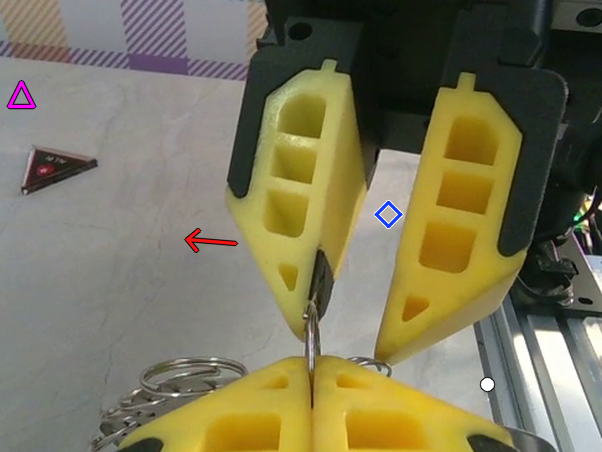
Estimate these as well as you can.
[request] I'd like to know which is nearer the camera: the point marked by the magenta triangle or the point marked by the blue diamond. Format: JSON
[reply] {"estimate": "point marked by the blue diamond"}
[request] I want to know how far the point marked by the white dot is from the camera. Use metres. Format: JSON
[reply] {"estimate_m": 0.322}
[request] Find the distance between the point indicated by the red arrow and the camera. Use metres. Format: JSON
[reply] {"estimate_m": 0.403}
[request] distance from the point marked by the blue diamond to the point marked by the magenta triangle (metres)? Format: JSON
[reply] {"estimate_m": 0.443}
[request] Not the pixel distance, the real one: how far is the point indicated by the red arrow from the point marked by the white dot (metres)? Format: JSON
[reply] {"estimate_m": 0.249}
